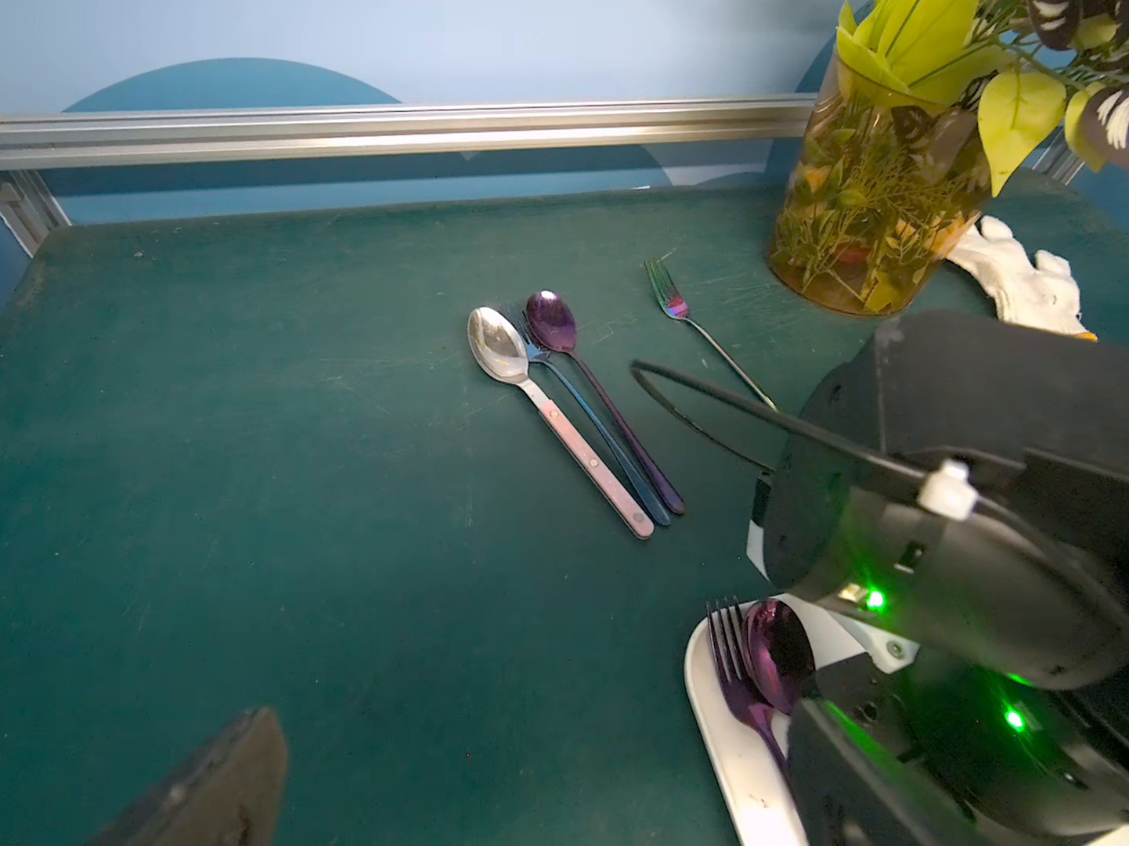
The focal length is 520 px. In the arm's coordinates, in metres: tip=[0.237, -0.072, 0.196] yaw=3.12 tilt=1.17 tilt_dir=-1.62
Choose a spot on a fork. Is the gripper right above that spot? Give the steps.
Fork: pixel (668, 296)
Where the gripper would land: (511, 809)
Error right in the picture ≈ 0.127 m
Error up in the picture ≈ 0.341 m
Picture right, in the arm's axes = (cos(yaw), sin(yaw)) = (cos(3.12), sin(3.12)) = (-1.000, 0.022)
Picture up, in the arm's axes = (-sin(yaw), cos(yaw)) = (-0.022, -1.000)
Move = error right × picture right + error up × picture up = 0.127 × (-1.000, 0.022) + 0.341 × (-0.022, -1.000) = (-0.135, -0.338) m
Target = tip + move = (0.237, -0.072) + (-0.135, -0.338) = (0.102, -0.410) m
Length of the move = √((-0.135)² + (-0.338)²) = 0.364 m
Lined up (within 0.02 m)? 0.364 ≥ 0.02, so no
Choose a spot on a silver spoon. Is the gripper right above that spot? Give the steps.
Silver spoon: pixel (495, 342)
Where the gripper would land: (511, 809)
Error right in the picture ≈ -0.020 m
Error up in the picture ≈ 0.262 m
Picture right, in the arm's axes = (cos(yaw), sin(yaw)) = (cos(3.12), sin(3.12)) = (-1.000, 0.022)
Picture up, in the arm's axes = (-sin(yaw), cos(yaw)) = (-0.022, -1.000)
Move = error right × picture right + error up × picture up = -0.020 × (-1.000, 0.022) + 0.262 × (-0.022, -1.000) = (0.014, -0.262) m
Target = tip + move = (0.237, -0.072) + (0.014, -0.262) = (0.251, -0.334) m
Length of the move = √(0.014² + (-0.262)²) = 0.262 m
Lined up (within 0.02 m)? 0.262 ≥ 0.02, so no
